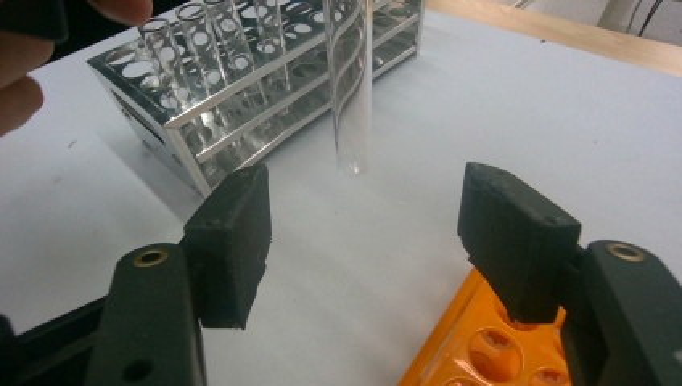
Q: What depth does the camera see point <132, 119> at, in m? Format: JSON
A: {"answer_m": 0.247}
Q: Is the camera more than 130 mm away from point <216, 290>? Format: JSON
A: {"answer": false}
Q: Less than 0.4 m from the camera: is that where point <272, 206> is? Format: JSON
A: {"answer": true}
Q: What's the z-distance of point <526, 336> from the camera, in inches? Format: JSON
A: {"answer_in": 5.1}
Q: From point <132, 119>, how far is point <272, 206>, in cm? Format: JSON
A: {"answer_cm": 11.9}
